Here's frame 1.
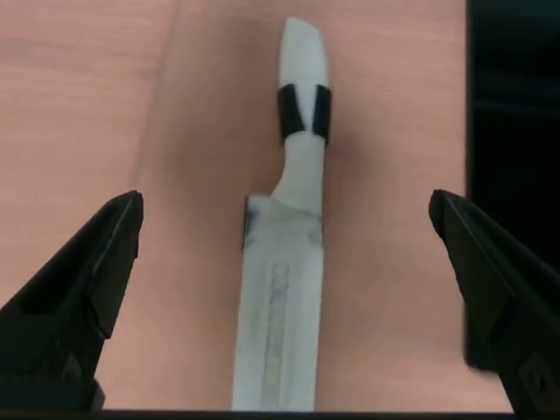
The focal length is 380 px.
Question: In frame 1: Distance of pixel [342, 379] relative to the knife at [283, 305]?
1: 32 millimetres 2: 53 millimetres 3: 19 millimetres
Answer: 2: 53 millimetres

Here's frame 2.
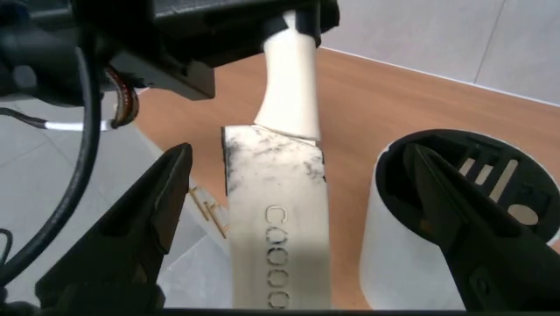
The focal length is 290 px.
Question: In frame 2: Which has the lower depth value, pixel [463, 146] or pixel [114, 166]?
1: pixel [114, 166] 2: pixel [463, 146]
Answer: 2: pixel [463, 146]

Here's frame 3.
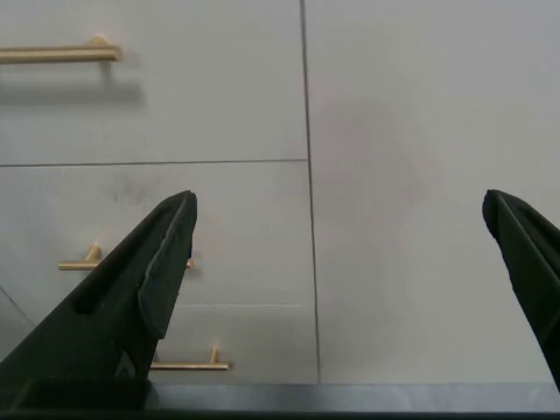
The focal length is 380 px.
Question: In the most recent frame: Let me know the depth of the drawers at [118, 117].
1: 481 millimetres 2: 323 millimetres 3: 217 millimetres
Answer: 2: 323 millimetres

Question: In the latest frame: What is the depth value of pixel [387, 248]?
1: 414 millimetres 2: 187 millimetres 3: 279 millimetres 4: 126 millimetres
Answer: 1: 414 millimetres

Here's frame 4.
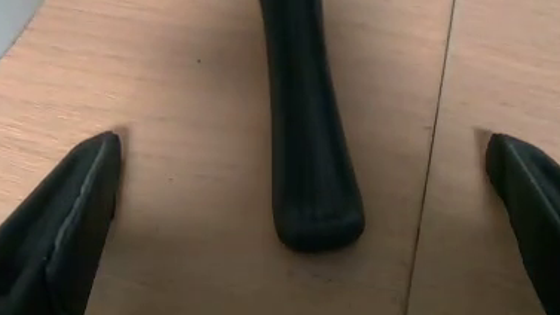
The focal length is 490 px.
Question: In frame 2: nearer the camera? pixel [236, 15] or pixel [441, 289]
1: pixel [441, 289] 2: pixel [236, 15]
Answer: 2: pixel [236, 15]

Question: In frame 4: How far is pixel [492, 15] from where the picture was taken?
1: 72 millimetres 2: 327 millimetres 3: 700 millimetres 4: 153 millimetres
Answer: 4: 153 millimetres

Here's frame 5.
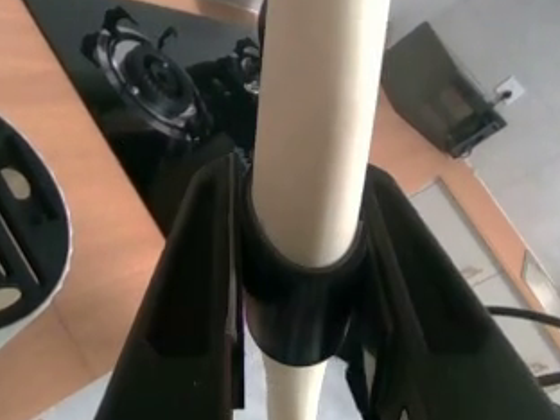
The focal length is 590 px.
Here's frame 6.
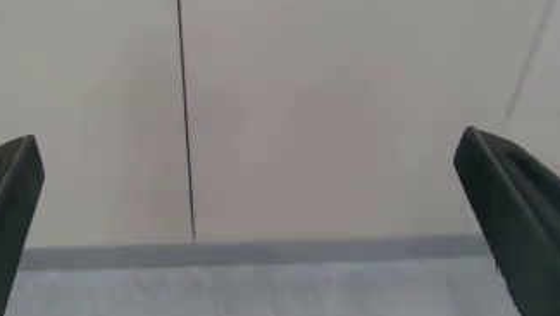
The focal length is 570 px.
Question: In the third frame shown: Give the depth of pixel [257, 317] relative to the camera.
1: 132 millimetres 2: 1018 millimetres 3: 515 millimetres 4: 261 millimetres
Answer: 3: 515 millimetres

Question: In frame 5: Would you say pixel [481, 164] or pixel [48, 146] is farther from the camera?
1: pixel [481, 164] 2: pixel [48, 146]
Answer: 1: pixel [481, 164]

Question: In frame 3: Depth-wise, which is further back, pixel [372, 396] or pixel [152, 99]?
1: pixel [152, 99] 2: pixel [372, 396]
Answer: 2: pixel [372, 396]

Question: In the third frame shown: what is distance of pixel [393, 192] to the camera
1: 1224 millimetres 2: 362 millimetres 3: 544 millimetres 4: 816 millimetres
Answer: 2: 362 millimetres

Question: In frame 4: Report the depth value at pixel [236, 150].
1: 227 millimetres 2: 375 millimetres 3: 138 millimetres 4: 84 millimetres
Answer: 3: 138 millimetres

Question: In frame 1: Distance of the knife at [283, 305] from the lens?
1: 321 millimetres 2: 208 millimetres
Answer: 2: 208 millimetres

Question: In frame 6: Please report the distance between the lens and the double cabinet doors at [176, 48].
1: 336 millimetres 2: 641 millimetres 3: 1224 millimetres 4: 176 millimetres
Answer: 2: 641 millimetres

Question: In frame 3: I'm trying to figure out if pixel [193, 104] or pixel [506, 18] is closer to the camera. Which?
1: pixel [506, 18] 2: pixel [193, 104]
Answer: 1: pixel [506, 18]

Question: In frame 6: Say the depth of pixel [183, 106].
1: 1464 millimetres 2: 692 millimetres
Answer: 2: 692 millimetres

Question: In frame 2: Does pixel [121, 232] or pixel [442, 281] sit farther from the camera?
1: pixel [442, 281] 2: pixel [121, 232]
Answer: 1: pixel [442, 281]

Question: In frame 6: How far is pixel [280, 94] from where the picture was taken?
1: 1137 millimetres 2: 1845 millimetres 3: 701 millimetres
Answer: 3: 701 millimetres

